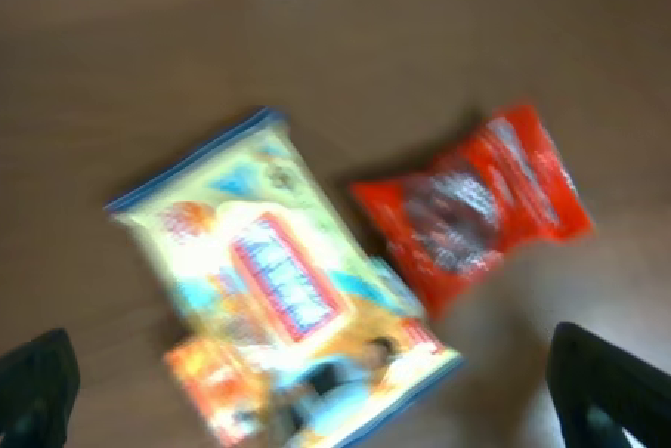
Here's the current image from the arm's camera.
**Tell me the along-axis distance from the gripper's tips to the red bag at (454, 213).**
23.9 centimetres

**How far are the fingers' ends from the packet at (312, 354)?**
22.1 centimetres

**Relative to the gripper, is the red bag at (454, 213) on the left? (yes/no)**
no

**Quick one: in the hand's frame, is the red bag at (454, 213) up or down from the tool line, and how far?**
down by 10.5 centimetres

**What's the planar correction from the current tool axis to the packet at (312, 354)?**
left by 0.2 centimetres; down by 15.9 centimetres

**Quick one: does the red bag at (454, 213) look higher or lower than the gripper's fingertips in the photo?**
higher

